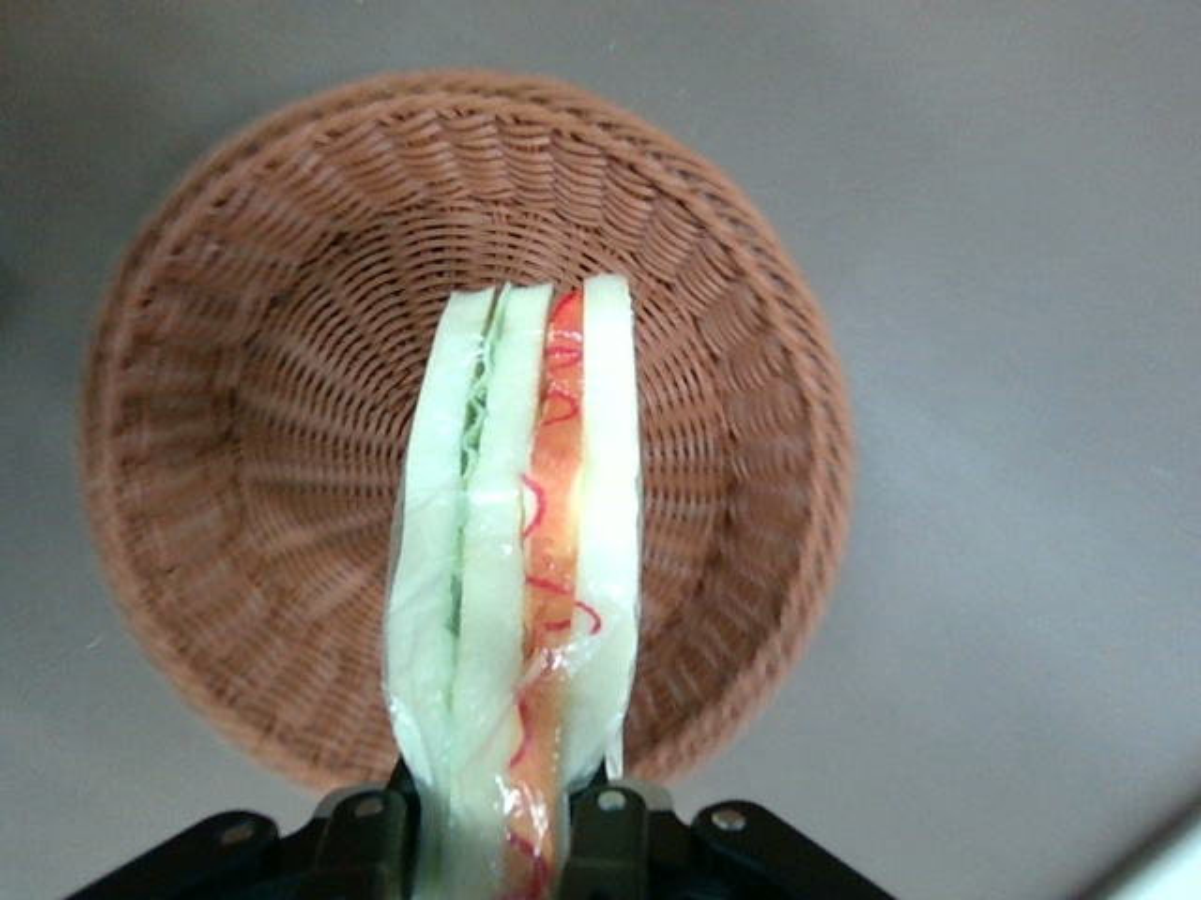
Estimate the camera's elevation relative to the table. About 0.321 m
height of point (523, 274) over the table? About 0.015 m
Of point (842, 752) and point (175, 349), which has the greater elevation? Point (175, 349)
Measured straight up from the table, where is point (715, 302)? About 0.029 m
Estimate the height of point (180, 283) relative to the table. About 0.044 m
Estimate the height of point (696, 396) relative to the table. About 0.016 m
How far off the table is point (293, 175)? About 0.044 m
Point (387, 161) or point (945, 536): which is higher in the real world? Point (387, 161)
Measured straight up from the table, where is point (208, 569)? About 0.031 m
